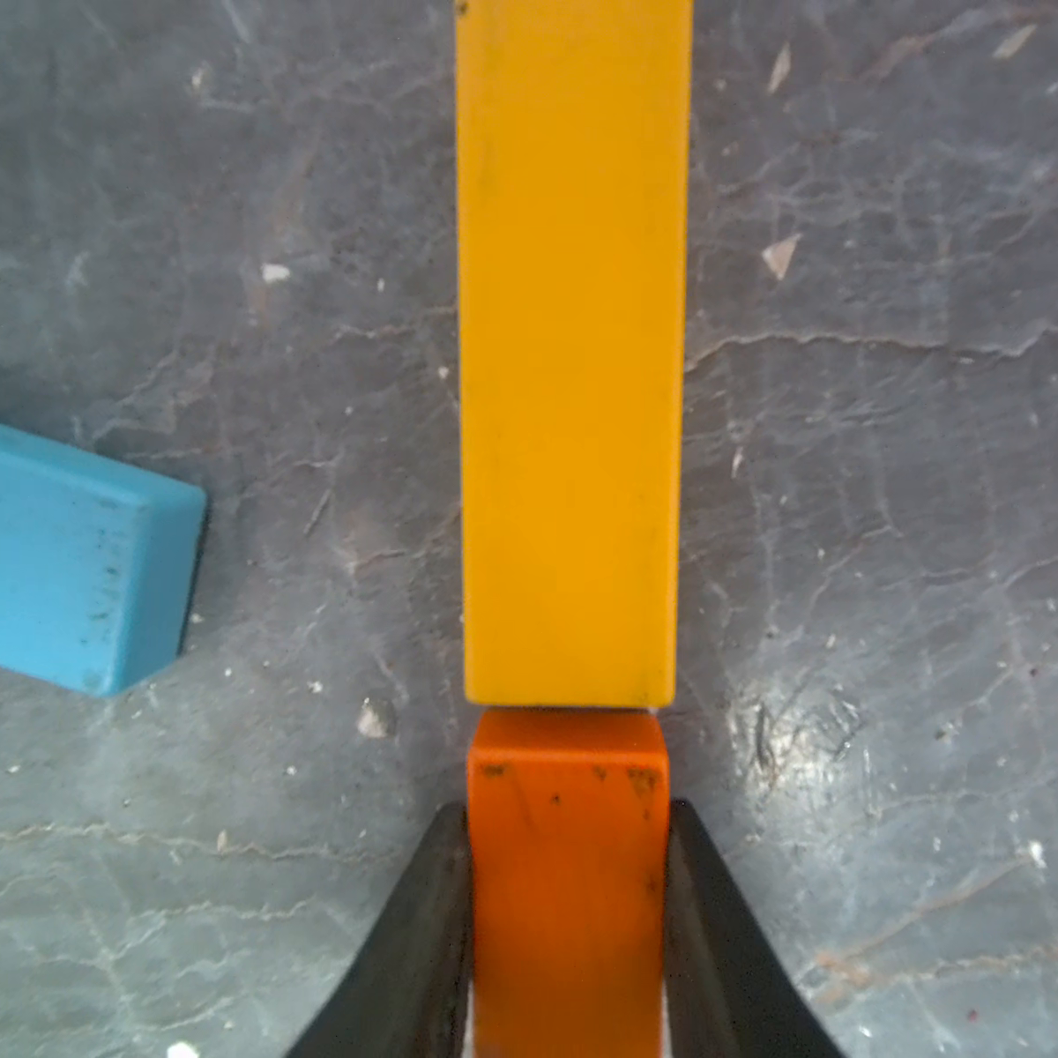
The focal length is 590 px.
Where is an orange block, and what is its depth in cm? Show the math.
Pixel: (563, 773)
Edges: (473, 883), (664, 883)
Apparent size = 664 - 473 = 191 px
Physical size ≈ 2.7 cm
Depth = focal length × physical size / apparent size = 590 × 2.7 / 191 = 8.3 cm
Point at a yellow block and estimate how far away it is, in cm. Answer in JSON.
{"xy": [569, 71], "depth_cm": 7.3}
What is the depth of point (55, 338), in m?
0.095
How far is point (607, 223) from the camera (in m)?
0.075
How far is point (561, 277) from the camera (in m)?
0.076
